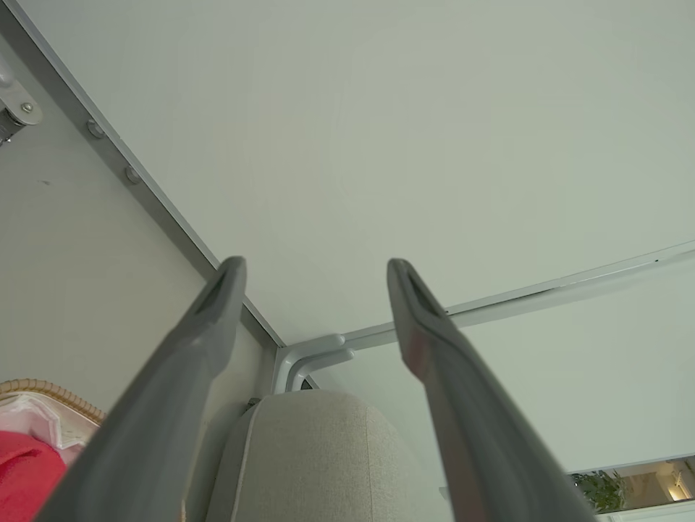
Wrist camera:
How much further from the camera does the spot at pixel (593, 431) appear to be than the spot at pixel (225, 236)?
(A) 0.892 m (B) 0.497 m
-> (B) 0.497 m
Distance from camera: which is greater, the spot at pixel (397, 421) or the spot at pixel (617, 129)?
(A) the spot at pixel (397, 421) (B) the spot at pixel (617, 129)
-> (A) the spot at pixel (397, 421)
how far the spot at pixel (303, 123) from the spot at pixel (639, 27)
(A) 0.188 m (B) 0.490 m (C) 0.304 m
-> (B) 0.490 m
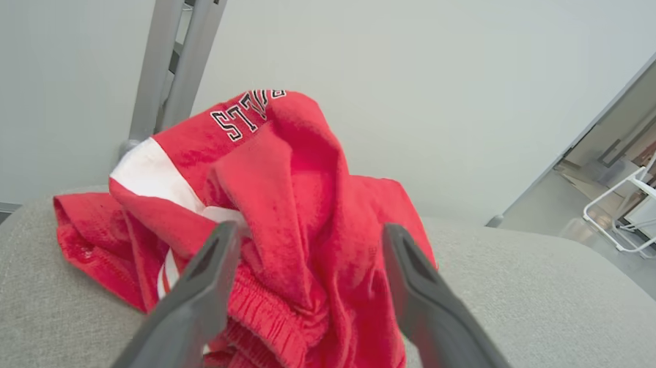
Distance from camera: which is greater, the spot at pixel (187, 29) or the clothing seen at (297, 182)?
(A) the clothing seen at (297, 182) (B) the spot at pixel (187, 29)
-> (B) the spot at pixel (187, 29)
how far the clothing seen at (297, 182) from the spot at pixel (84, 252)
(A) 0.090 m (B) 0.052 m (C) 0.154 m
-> (C) 0.154 m
